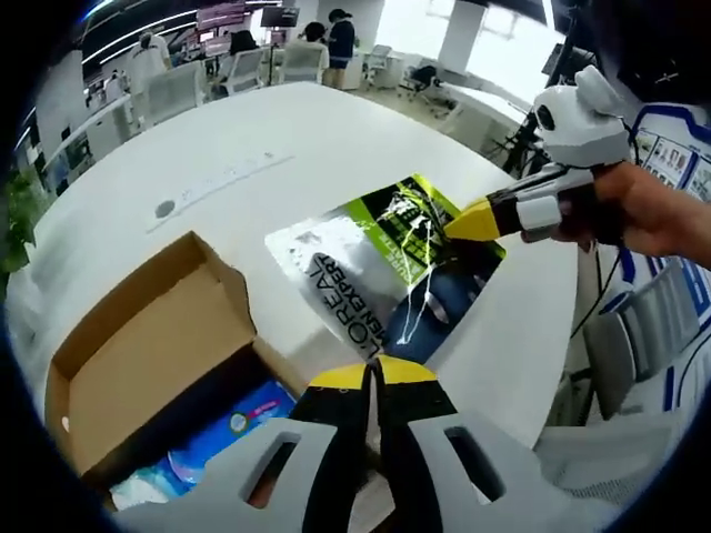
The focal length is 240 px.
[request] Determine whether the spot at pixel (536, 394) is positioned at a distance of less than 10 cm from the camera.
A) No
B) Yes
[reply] A
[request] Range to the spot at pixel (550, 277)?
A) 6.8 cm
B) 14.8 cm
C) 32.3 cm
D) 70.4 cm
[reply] C
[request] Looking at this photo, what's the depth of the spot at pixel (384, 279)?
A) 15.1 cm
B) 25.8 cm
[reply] A
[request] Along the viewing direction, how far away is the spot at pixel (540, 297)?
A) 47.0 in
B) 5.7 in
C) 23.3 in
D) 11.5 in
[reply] D
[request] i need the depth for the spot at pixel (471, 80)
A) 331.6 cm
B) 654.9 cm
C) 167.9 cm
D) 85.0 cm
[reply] A
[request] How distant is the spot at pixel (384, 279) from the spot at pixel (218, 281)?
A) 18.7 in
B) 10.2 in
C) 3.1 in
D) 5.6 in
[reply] D
